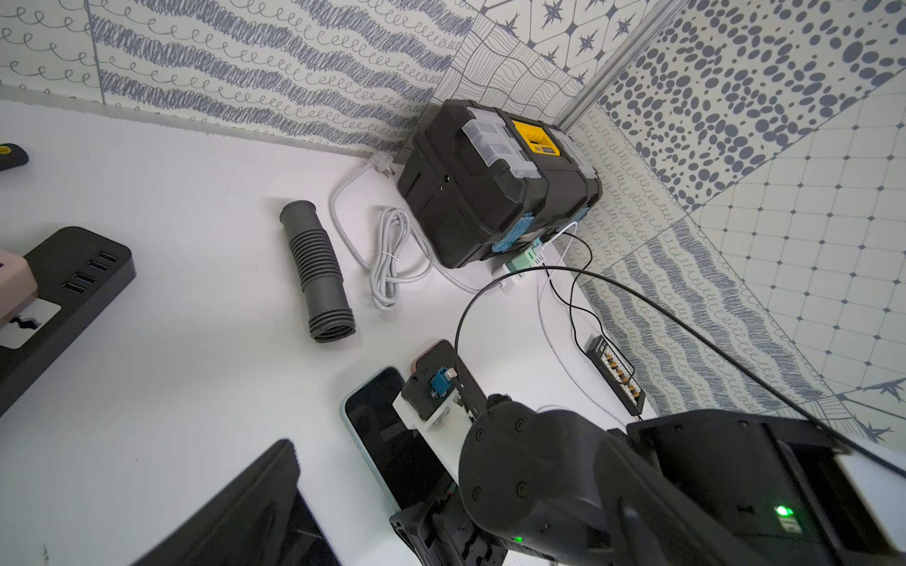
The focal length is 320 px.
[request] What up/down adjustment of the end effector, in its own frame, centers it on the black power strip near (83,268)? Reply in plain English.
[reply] The up/down move of the end effector in its own frame that lines it up with the black power strip near (83,268) is 2.0 centimeters down.
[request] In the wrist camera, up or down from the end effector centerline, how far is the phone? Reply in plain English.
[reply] 22.7 centimeters down in the wrist view.
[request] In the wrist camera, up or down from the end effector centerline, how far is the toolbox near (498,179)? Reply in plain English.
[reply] 0.2 centimeters up in the wrist view.
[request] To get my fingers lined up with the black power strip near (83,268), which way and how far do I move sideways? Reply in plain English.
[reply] 28.8 centimeters to the left, roughly.
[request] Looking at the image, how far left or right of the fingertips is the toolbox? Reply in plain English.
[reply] I'd say 7.0 centimeters to the right.
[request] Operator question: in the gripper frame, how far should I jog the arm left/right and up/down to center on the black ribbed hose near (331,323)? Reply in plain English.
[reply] Aligning the claw with the black ribbed hose near (331,323) in gripper coordinates takes 12.1 centimeters to the left and 10.4 centimeters down.
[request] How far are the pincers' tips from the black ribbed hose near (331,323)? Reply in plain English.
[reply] The fingertips are 26.7 centimeters from the black ribbed hose.
